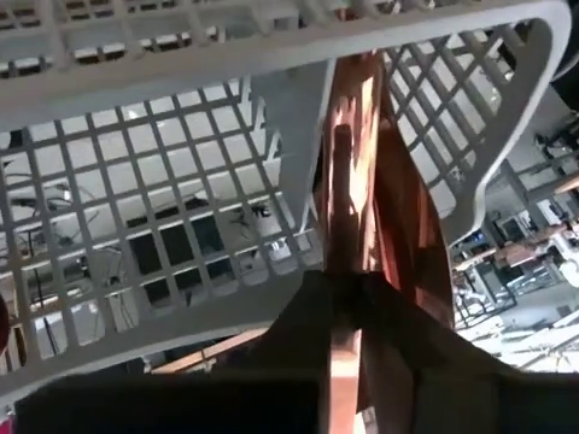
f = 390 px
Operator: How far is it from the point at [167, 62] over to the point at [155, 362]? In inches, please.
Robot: 94.5
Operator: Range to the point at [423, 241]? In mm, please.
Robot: 118
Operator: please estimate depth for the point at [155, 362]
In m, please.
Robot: 2.189
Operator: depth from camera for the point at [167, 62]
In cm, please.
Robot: 6.3
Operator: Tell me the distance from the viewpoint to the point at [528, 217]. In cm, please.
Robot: 322.0
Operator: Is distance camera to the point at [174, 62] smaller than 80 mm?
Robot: Yes.
